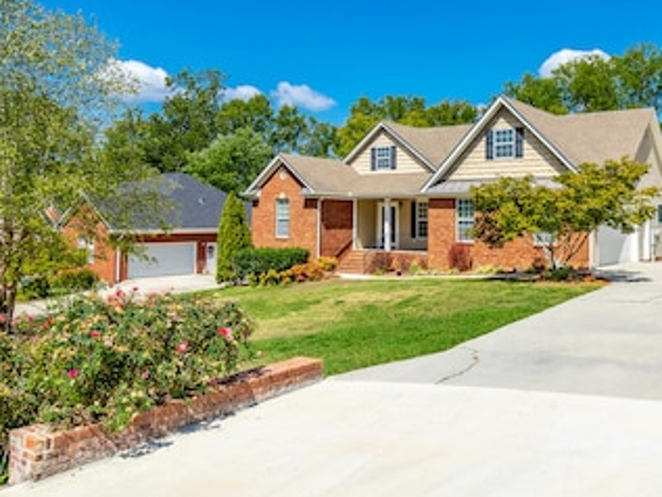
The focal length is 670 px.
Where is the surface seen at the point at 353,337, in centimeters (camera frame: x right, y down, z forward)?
(45, 160, 1209)

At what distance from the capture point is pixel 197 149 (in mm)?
57846

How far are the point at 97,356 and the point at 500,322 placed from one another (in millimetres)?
8223

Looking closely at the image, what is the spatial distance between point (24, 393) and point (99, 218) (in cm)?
1023

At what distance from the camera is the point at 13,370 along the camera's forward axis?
602 cm

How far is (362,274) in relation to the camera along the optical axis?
25846 mm

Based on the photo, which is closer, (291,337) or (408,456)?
(408,456)

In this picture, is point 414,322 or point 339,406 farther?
point 414,322

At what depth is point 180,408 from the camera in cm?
638

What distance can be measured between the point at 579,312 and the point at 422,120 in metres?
39.7

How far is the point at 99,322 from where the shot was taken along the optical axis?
6122mm

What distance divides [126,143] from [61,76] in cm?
188

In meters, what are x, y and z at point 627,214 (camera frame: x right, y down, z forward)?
(8.11, -0.94, 17.40)

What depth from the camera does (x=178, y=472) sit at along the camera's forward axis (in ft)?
17.4

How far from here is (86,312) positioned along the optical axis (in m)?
6.32

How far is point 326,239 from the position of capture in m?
27.0

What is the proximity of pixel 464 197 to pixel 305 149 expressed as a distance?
3886 cm

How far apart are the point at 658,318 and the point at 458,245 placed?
11971 mm

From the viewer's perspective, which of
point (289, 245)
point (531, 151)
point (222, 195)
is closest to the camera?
point (531, 151)

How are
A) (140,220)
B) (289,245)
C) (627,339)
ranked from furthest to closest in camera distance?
(289,245) > (140,220) > (627,339)

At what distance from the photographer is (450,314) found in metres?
13.9

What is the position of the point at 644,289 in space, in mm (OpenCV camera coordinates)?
(7844, 1016, 15933)

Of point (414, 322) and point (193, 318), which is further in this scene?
point (414, 322)
